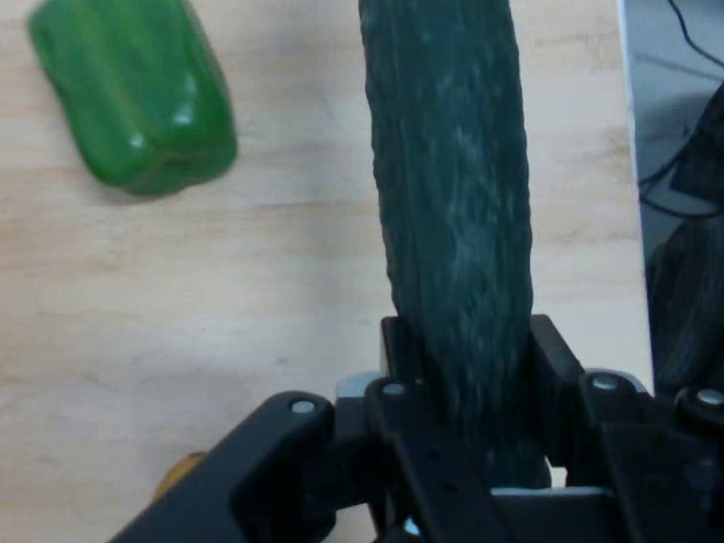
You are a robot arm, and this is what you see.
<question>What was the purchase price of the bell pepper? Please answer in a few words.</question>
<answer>Cannot tell from the photo.</answer>
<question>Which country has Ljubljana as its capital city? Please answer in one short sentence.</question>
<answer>Ljubljana is the capital city of Slovenia.</answer>
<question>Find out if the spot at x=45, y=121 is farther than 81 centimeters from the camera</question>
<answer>Nope</answer>
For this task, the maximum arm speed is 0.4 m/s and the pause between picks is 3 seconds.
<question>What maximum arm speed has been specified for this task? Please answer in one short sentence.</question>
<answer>The maximum arm speed specified is 0.4 m/s.</answer>
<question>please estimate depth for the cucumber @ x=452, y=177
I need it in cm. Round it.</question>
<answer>17</answer>
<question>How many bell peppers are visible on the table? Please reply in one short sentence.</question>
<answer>There is one bell pepper visible on the table.</answer>
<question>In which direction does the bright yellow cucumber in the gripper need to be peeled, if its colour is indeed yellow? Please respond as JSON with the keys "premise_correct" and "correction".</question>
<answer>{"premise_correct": false, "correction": "The cucumber in the gripper is dark green, not bright yellow."}</answer>
